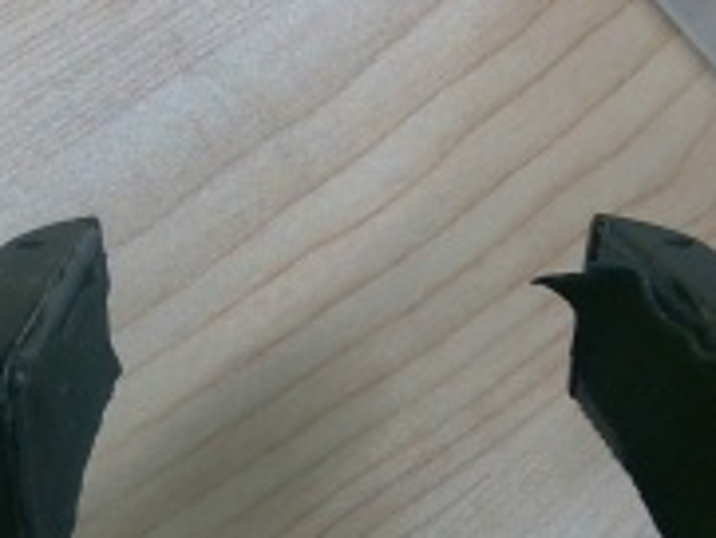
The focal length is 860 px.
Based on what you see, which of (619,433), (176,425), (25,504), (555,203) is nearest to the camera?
(25,504)

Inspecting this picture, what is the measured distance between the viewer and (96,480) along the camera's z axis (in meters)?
0.132

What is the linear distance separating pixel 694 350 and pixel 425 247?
0.226 feet

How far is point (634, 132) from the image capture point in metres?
0.163

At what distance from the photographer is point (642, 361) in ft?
0.313

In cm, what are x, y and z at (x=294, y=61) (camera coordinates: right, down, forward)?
(-1.2, -3.7, 15.5)

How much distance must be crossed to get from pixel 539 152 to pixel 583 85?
1.7 centimetres

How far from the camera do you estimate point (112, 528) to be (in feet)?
0.427

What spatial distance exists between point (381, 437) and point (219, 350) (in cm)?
3.0

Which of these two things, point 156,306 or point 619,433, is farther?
point 156,306

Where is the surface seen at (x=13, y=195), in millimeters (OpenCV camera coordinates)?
(-58, -12, 140)

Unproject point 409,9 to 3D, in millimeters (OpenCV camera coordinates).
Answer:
(9, -48, 162)

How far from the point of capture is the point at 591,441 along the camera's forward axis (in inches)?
5.80

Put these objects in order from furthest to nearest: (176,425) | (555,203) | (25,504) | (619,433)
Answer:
1. (555,203)
2. (176,425)
3. (619,433)
4. (25,504)

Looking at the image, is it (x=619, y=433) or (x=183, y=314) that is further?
(x=183, y=314)

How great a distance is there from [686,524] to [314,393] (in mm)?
67

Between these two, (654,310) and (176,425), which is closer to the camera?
(654,310)

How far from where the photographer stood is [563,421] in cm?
14.7

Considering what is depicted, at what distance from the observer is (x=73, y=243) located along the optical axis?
0.099 m

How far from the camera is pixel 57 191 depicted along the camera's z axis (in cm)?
14.2

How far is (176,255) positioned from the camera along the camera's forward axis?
0.143m

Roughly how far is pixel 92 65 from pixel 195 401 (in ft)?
0.203
